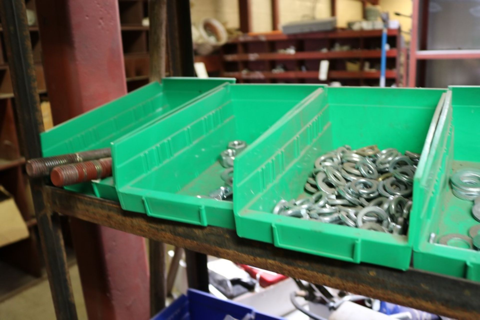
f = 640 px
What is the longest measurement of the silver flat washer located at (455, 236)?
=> 3.1cm.
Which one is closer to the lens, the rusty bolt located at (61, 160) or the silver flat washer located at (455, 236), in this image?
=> The silver flat washer.
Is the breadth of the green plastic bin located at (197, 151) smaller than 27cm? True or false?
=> True.
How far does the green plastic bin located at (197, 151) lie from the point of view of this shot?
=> 77.5cm.
